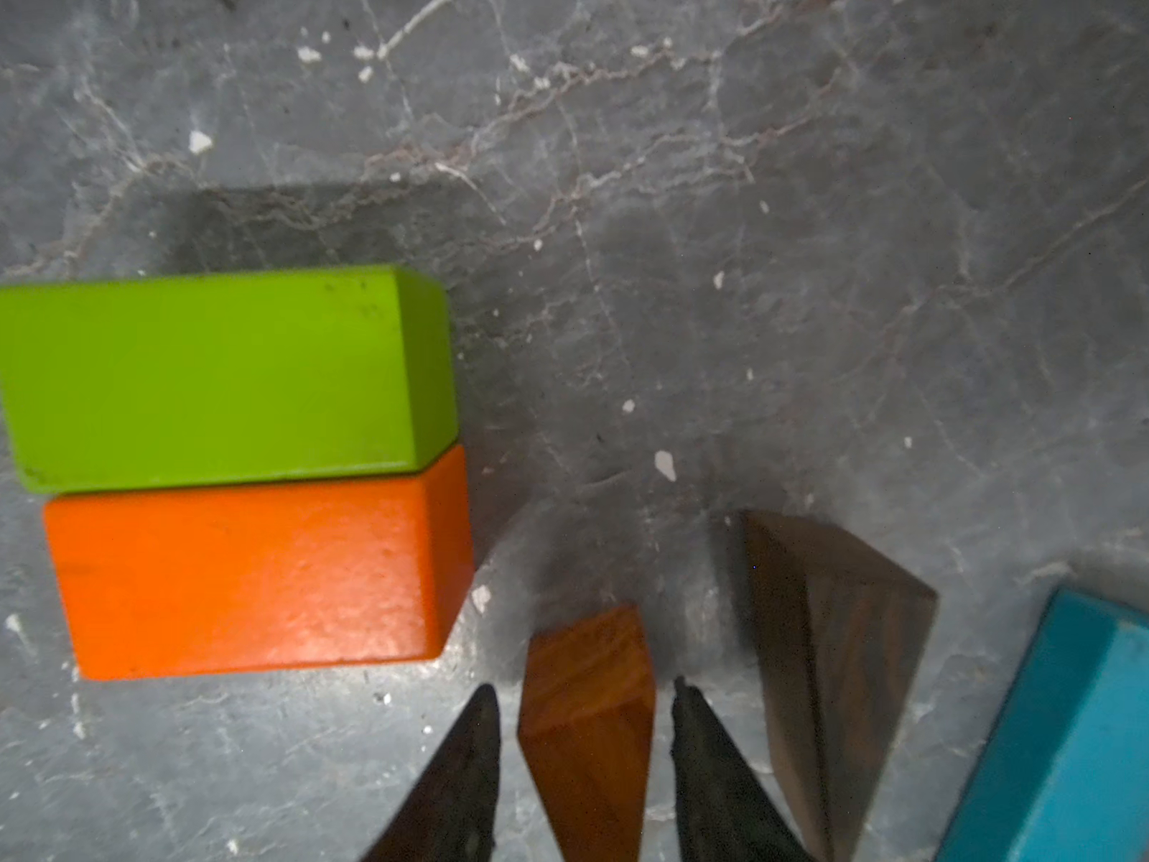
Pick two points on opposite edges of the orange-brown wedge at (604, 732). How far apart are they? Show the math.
True span: about 2.3 cm
Edge pixels: (519, 725), (652, 737)
Span in the image = sqrt((652 - 519)^2 + (737 - 725)^2) = 134 px
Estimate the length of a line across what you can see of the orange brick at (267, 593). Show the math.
True span: about 2.9 cm
Edge pixels: (253, 485), (277, 669)
Span in the image = sqrt((277 - 253)^2 + (669 - 485)^2) = 186 px
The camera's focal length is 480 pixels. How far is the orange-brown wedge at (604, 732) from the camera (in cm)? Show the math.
Depth = focal length * true span / span in the image = 480 * 2.3 / 134 = 8.2 cm
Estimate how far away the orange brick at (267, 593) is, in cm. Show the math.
Depth = focal length * true span / span in the image = 480 * 2.9 / 186 = 7.5 cm
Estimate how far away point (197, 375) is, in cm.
7.3
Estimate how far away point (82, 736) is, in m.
0.112
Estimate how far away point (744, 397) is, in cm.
10.5
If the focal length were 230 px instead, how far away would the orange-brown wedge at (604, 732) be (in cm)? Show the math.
Depth = focal length * true span / span in the image = 230 * 2.3 / 134 = 3.9 cm
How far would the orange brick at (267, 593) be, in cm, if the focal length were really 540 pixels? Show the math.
Depth = focal length * true span / span in the image = 540 * 2.9 / 186 = 8.4 cm
